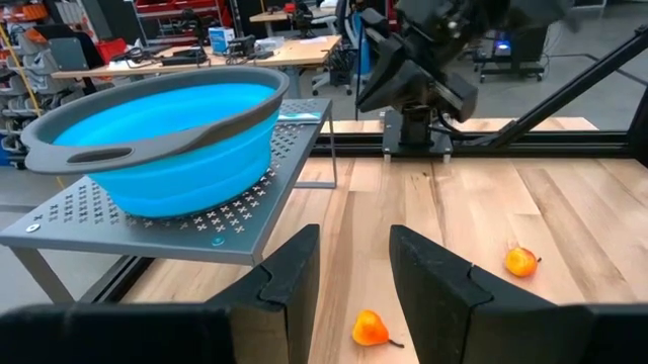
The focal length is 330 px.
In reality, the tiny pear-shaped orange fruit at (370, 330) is 31 millimetres wide.
